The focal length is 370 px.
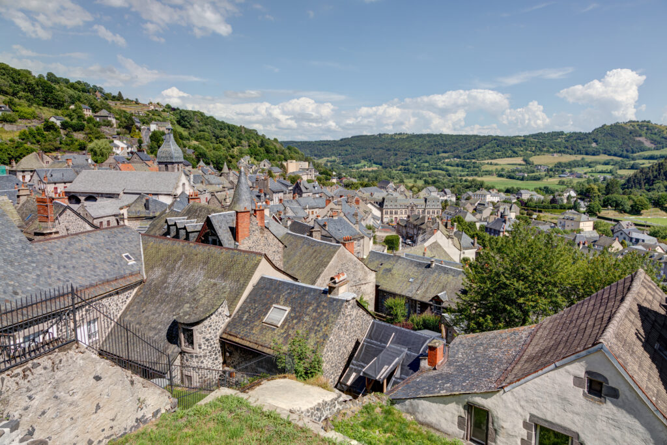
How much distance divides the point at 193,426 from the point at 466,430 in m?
7.37

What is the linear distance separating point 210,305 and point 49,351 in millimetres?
7186

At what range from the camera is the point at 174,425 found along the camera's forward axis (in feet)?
30.7

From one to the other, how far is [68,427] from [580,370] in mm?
12529

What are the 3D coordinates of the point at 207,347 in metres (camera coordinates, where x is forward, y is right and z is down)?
(15.38, -5.27, 5.23)

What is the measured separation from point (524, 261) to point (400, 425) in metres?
13.8

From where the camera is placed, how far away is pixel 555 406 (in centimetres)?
924

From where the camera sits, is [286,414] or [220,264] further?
[220,264]

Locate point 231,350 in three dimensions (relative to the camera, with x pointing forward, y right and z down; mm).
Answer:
(15898, -4410, 5523)

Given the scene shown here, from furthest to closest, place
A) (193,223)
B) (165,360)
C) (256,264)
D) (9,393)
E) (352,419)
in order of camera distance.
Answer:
1. (193,223)
2. (256,264)
3. (165,360)
4. (352,419)
5. (9,393)

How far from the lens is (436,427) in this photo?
10953 mm

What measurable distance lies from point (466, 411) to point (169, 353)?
37.2ft

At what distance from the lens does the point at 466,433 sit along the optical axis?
1034 cm

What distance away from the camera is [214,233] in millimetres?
23734

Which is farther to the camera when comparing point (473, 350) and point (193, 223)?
point (193, 223)

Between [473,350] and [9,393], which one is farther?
[473,350]

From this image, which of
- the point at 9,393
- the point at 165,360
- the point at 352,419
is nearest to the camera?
the point at 9,393

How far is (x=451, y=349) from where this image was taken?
42.9 ft

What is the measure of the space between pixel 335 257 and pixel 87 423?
1747 centimetres

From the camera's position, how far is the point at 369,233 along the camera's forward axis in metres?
77.1

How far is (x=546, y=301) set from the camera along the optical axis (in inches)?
755

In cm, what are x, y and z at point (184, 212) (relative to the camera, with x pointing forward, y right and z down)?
(3047, -1234, -81)

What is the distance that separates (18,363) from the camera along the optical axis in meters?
8.70
